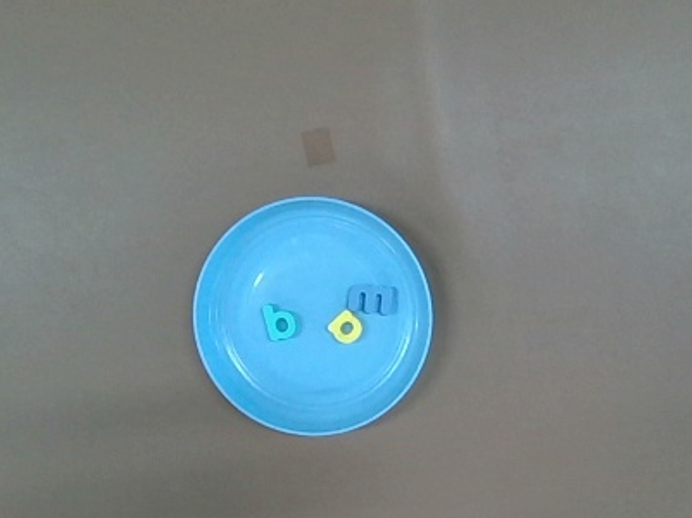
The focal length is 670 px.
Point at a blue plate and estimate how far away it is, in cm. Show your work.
Pixel: (302, 261)
Edge pixels: (194, 315), (432, 315)
Size in the image = 432 - 194 = 238 px
True size ≈ 19.7 cm
Distance = focal length × true size / size in the image = 670 × 19.7 / 238 = 55.5 cm
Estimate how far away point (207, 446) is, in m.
0.588
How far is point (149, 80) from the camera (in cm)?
55.9
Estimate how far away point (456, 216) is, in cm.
56.8
